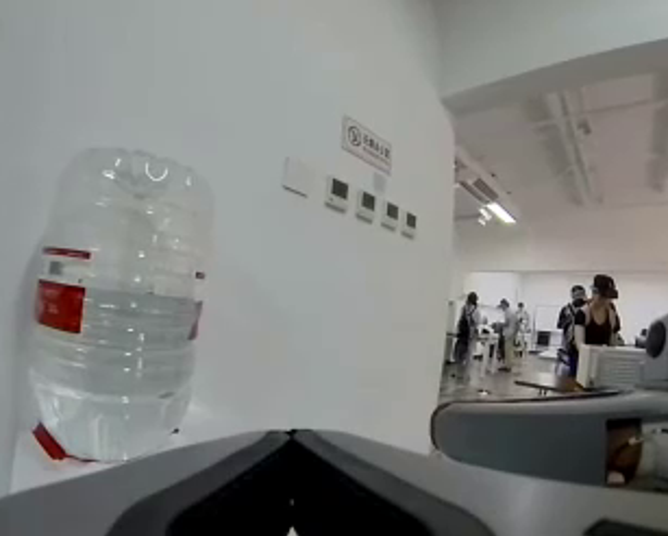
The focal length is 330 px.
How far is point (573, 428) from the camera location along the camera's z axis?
0.097m

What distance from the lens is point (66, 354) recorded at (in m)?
0.318

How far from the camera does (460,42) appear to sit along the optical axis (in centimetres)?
151.7

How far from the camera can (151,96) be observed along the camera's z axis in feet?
1.864

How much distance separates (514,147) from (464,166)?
862 mm

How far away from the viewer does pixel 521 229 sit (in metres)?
6.282

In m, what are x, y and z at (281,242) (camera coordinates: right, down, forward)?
(-0.135, -0.065, 0.841)

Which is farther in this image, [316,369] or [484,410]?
[316,369]

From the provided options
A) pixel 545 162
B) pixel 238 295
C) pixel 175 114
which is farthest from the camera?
pixel 545 162

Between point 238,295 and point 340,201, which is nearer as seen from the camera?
point 238,295

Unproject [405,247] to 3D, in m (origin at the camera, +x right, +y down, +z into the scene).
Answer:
(0.278, -0.079, 1.267)

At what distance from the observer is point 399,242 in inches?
48.62

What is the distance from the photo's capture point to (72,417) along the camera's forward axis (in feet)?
1.055

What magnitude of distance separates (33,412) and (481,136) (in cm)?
510.5

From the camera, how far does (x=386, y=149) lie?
1.178m

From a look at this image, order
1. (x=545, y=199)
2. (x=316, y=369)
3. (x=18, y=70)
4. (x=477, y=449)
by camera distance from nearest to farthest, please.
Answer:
1. (x=477, y=449)
2. (x=18, y=70)
3. (x=316, y=369)
4. (x=545, y=199)

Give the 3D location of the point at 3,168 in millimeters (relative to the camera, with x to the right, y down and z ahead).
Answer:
(-551, -169, 377)

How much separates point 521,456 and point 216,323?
69.1 cm

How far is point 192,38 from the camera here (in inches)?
24.56

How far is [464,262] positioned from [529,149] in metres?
2.665

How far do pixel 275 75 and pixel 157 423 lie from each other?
2.825ft

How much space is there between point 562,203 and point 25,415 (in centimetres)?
777.8

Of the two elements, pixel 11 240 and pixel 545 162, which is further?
pixel 545 162
